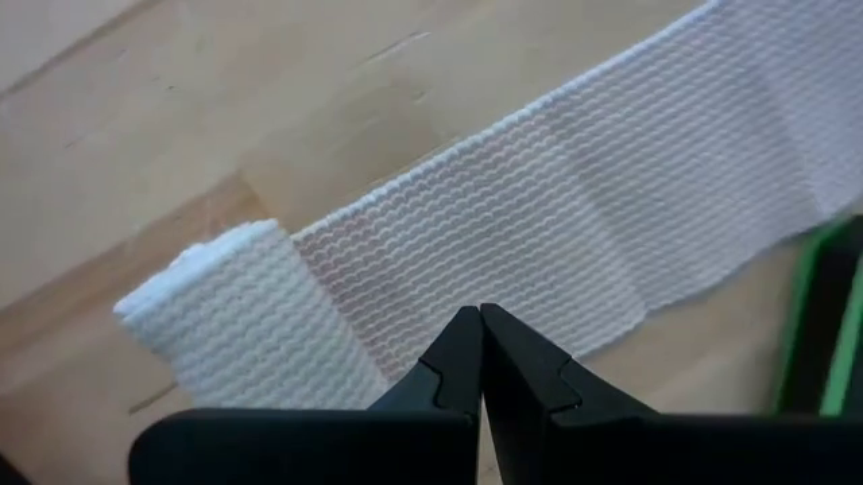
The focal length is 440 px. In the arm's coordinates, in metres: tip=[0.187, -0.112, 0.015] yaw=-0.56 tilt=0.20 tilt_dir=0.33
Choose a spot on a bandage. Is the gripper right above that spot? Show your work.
Bandage: pixel (444, 251)
Spot straight below the gripper: (459, 296)
Offset right in the image: about -0.005 m
Offset up in the image: about 0.015 m
Image right, in the arm's axes = (cos(yaw), sin(yaw)) = (cos(-0.56), sin(-0.56)) = (0.847, -0.531)
Image up, in the arm's axes = (-sin(yaw), cos(yaw)) = (0.531, 0.847)
Move = offset right * image right + offset up * image up = -0.005 * (0.847, -0.531) + 0.015 * (0.531, 0.847) = (0.004, 0.015) m
Goal = tip + move = (0.187, -0.112) + (0.004, 0.015) = (0.191, -0.097) m
Distance to move = sqrt(0.004^2 + 0.015^2) = 0.016 m
Lined up (within 0.02 m)? 0.016 < 0.02, so yes
